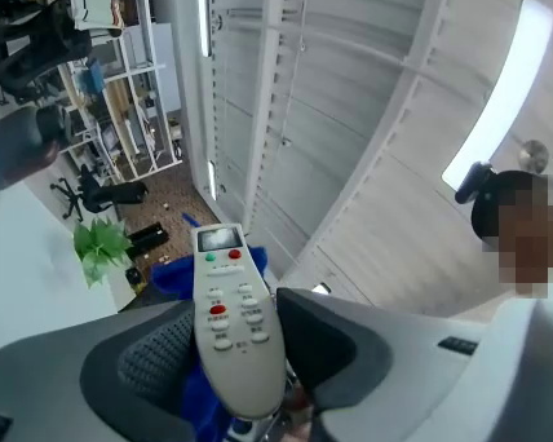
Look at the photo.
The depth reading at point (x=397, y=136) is 5.1 ft.
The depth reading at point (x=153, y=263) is 13.0 ft.
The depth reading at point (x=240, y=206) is 15.0 ft.
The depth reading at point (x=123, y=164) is 9.6 ft.
